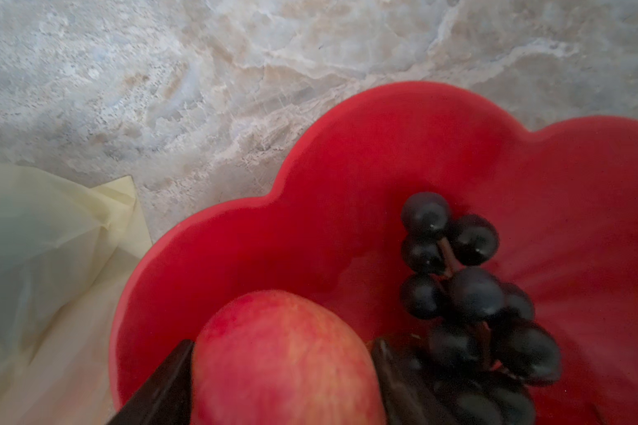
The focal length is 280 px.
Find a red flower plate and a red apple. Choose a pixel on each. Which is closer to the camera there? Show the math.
Red flower plate: pixel (577, 188), depth ~ 10.1 cm
Red apple: pixel (280, 362), depth ~ 6.7 cm
Comparison: 6.7 < 10.1
Answer: red apple
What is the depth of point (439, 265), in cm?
11.8
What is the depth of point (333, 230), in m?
0.125
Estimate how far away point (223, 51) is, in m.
0.143
